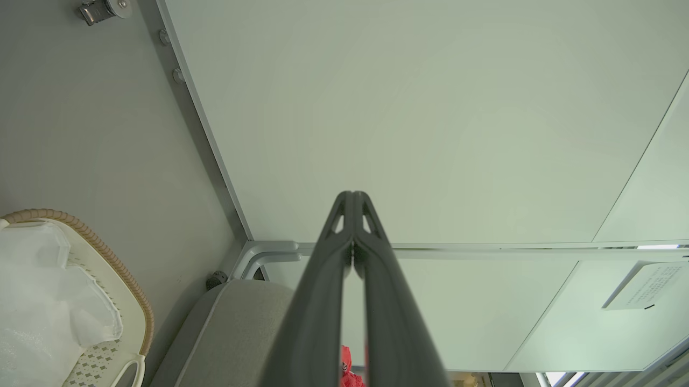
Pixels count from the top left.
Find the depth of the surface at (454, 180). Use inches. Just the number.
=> 29.1
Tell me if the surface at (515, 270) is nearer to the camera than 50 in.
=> Yes
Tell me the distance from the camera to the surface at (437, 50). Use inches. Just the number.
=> 22.2
